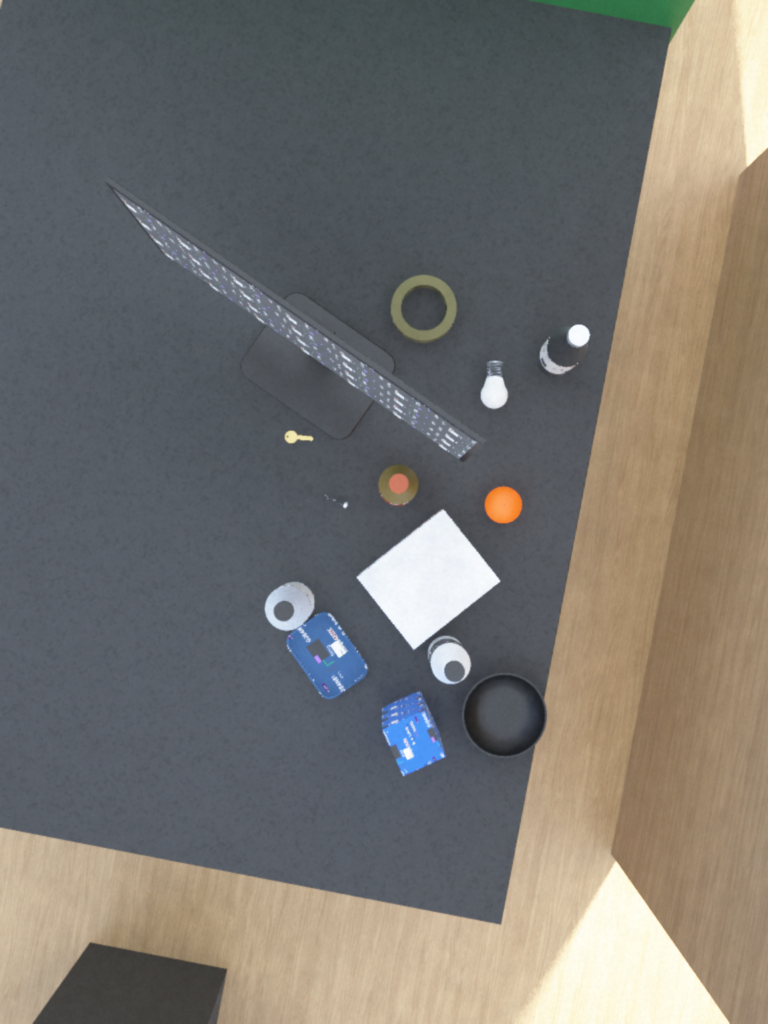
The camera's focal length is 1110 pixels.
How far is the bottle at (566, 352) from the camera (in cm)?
171.0
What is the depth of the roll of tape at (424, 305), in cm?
182.2
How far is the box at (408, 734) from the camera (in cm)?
163.1
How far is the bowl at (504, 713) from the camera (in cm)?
179.7
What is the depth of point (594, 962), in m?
2.476
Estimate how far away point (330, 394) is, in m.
1.838
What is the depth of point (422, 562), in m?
1.755
